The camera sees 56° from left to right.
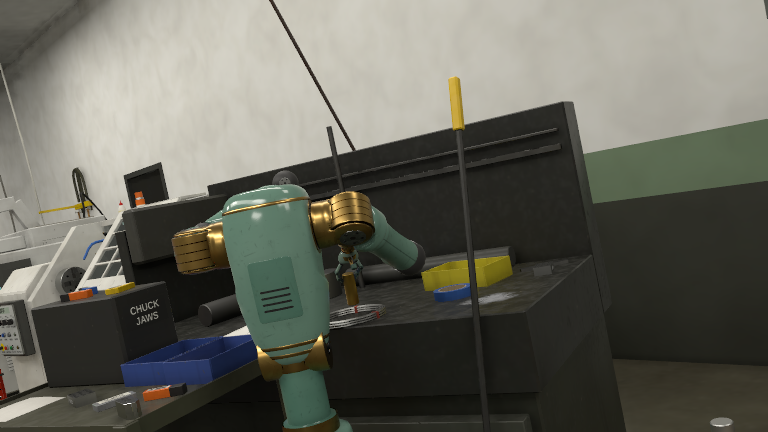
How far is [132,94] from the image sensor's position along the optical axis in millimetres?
8012

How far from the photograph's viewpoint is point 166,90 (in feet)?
24.402

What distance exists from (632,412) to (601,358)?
4.062ft

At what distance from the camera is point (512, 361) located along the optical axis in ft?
5.613

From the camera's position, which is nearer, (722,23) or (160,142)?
(722,23)

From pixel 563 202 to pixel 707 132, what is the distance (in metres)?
1.653

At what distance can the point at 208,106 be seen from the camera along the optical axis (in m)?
6.901

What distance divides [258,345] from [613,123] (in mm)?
2975

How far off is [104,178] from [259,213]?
8.238 metres

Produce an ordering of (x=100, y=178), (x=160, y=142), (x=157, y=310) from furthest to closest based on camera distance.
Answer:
(x=100, y=178) → (x=160, y=142) → (x=157, y=310)

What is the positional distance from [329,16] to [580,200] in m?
3.602

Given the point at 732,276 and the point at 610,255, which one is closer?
the point at 732,276

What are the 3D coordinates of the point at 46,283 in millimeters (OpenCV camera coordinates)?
(-2306, 461, 4887)

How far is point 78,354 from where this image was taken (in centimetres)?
200.5

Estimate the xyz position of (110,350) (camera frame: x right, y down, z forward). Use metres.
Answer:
(-0.741, 0.364, 1.939)

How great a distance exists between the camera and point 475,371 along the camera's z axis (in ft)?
5.778

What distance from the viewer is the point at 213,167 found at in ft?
23.094

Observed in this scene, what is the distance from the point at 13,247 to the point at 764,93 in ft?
22.520

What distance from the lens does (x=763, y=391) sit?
10.690 feet

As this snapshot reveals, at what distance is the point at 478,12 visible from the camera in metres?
4.429

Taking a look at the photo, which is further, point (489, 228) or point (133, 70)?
point (133, 70)

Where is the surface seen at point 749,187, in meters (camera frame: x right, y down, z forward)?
(1.772, -0.138, 3.468)

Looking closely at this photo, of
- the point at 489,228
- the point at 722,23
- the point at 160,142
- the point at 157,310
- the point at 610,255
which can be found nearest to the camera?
the point at 157,310
